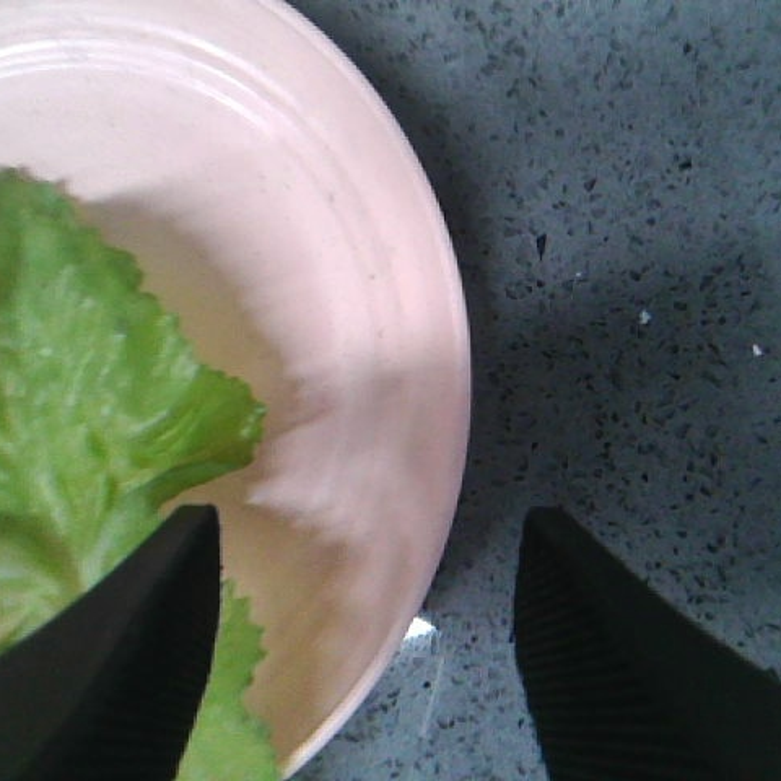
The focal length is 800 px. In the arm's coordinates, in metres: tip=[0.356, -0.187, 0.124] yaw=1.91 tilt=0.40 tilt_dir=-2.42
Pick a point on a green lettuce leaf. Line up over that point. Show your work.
Green lettuce leaf: pixel (36, 405)
Going straight down, the gripper lands at: (403, 514)
Error right in the picture ≈ -0.079 m
Error up in the picture ≈ 0.019 m
Picture right, in the arm's axes = (cos(yaw), sin(yaw)) = (cos(1.91), sin(1.91)) = (-0.333, 0.943)
Picture up, in the arm's axes = (-sin(yaw), cos(yaw)) = (-0.943, -0.333)
Move = error right × picture right + error up × picture up = -0.079 × (-0.333, 0.943) + 0.019 × (-0.943, -0.333) = (0.008, -0.081) m
Goal = tip + move = (0.356, -0.187) + (0.008, -0.081) = (0.364, -0.268) m
Distance to move = √(0.008² + (-0.081)²) = 0.081 m
Lined up already (within 0.02 m)? 0.081 ≥ 0.02, so no
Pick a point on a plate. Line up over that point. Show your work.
Plate: pixel (217, 137)
Going straight down, the gripper lands at: (403, 514)
Error right in the picture ≈ -0.046 m
Error up in the picture ≈ 0.080 m
Picture right, in the arm's axes = (cos(yaw), sin(yaw)) = (cos(1.91), sin(1.91)) = (-0.333, 0.943)
Picture up, in the arm's axes = (-sin(yaw), cos(yaw)) = (-0.943, -0.333)
Move = error right × picture right + error up × picture up = -0.046 × (-0.333, 0.943) + 0.080 × (-0.943, -0.333) = (-0.060, -0.070) m
Goal = tip + move = (0.356, -0.187) + (-0.060, -0.070) = (0.296, -0.257) m
Distance to move = √((-0.060)² + (-0.070)²) = 0.092 m
Lined up already (within 0.02 m)? 0.092 ≥ 0.02, so no
